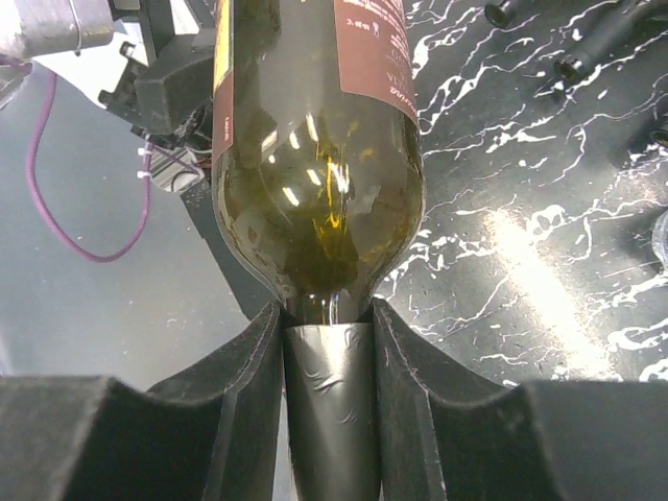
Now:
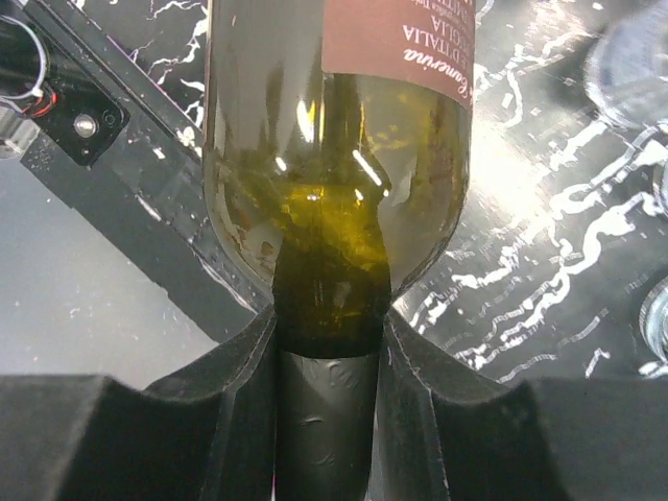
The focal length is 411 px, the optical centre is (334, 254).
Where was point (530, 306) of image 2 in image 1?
hidden
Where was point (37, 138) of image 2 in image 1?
[199, 182]
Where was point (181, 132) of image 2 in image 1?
hidden
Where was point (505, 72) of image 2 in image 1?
[582, 217]
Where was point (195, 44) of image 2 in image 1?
hidden
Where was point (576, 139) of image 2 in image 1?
[639, 286]
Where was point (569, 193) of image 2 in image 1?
[627, 332]
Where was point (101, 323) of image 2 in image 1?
[189, 337]
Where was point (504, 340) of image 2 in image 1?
hidden
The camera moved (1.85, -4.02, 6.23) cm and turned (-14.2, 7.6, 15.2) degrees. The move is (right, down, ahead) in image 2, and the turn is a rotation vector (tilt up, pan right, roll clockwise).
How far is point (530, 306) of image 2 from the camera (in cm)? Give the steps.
Same point in image 1: hidden, so can't triangulate
Estimated depth ≈ 36.7 cm
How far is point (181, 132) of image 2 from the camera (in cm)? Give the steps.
Same point in image 1: hidden, so can't triangulate
Estimated depth ≈ 36.7 cm
